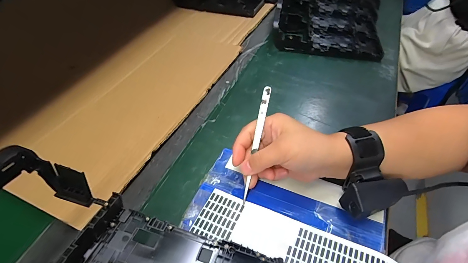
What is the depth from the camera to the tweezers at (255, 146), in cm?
27.5
